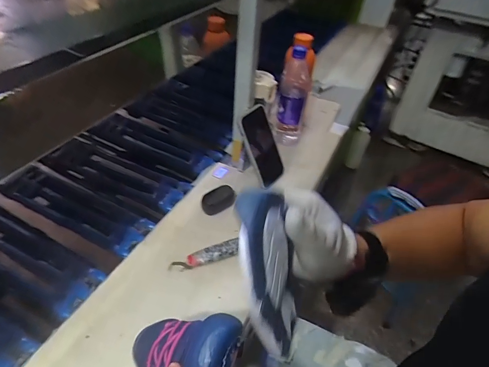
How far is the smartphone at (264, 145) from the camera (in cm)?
68.5
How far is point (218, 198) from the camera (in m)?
0.63
